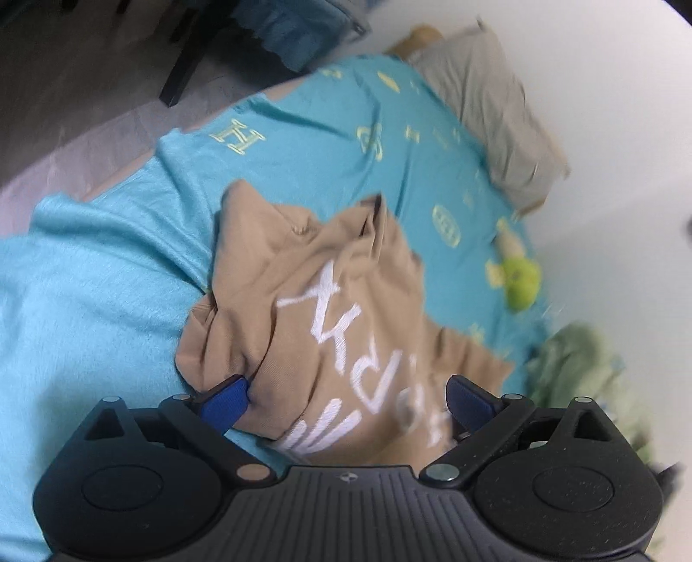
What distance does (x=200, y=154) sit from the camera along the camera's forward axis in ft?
0.720

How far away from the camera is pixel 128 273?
0.487 feet

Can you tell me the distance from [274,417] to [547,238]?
5.155 feet

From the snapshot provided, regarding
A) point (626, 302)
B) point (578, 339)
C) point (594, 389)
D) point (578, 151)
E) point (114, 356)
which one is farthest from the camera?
point (578, 151)

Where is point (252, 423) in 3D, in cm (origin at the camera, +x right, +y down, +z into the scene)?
(-4.7, 5.9, 14.4)

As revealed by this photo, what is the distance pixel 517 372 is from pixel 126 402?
2.046 ft

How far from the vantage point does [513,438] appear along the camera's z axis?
0.242 feet

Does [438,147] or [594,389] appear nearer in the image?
[594,389]

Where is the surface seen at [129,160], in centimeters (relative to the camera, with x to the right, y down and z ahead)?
(-50.3, -32.4, 56.2)

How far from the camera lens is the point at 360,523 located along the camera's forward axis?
0.046 m

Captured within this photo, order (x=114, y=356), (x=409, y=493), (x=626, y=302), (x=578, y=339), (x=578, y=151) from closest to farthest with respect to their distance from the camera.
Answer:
(x=409, y=493)
(x=114, y=356)
(x=578, y=339)
(x=626, y=302)
(x=578, y=151)

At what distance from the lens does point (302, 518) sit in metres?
0.047

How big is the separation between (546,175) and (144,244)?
1250 mm

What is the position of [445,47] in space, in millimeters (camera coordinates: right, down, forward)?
(307, -808, 759)

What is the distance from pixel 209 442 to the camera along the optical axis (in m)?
0.069

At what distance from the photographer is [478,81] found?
2.571 ft

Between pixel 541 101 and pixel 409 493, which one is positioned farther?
pixel 541 101

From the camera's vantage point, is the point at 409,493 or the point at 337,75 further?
the point at 337,75

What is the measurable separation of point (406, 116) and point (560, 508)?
692mm

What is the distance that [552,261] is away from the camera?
1.259m

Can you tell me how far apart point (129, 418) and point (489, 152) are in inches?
44.67

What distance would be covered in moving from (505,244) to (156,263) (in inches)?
27.32

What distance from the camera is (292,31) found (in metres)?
0.665
